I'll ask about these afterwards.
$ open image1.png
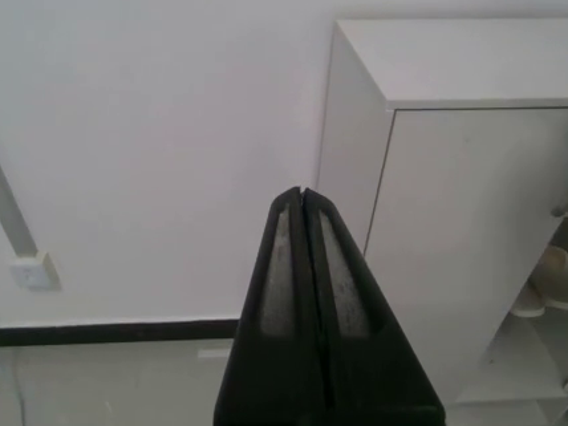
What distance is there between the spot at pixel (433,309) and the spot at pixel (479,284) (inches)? 2.8 inches.
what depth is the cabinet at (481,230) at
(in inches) 20.7 inches.
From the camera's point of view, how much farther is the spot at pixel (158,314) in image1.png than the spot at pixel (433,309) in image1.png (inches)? 14.4 inches.
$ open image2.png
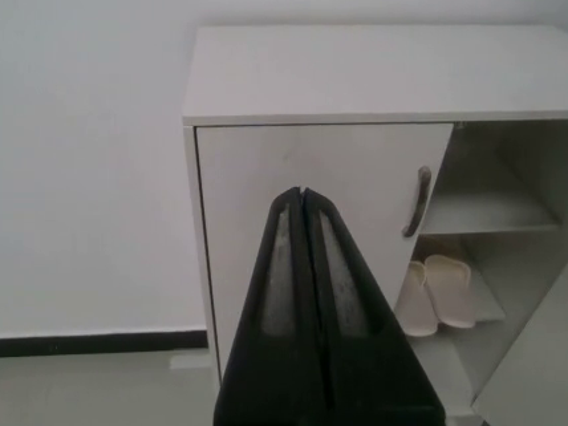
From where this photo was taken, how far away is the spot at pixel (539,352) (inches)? 26.3 inches.
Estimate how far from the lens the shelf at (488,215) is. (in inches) 24.4 inches.
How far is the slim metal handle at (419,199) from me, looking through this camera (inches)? 17.7 inches.
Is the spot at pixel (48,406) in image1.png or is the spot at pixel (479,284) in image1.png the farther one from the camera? The spot at pixel (48,406) in image1.png.
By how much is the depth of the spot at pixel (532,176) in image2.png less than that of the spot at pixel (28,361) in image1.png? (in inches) 12.0 inches.
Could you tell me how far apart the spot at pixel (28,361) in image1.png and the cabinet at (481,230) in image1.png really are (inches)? 39.6 inches.
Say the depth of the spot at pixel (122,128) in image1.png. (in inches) 27.2 inches.
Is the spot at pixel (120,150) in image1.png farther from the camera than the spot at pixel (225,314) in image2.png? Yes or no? Yes.
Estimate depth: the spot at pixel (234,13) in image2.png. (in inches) 23.1 inches.
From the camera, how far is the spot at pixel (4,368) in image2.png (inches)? 37.9 inches.
